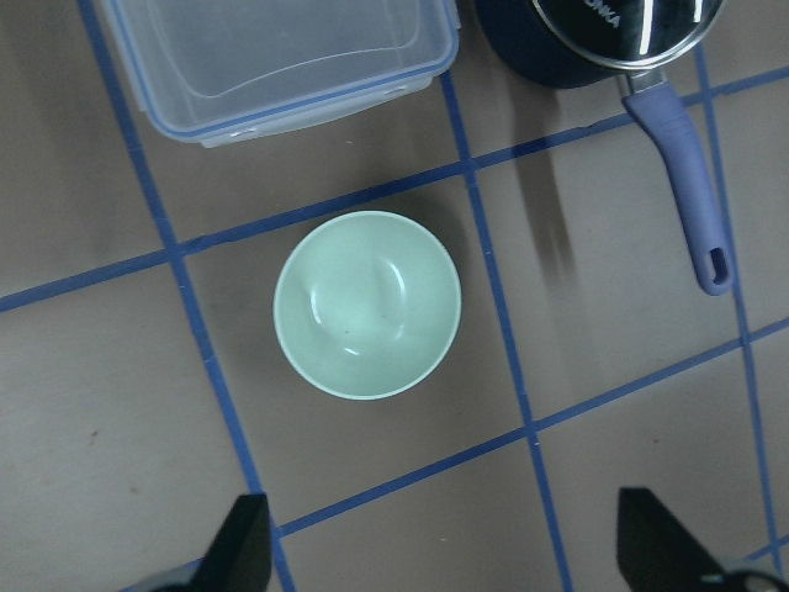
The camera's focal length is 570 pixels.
Looking down the gripper's axis, the fingertips are behind the green bowl at [367, 289] by 0.298 m.
To line the gripper up with the green bowl at [367, 289], it needs to move 0.036 m left.
The TCP, moving up or down in the tool frame to center on the green bowl at [367, 289], needs to go 0.030 m up.
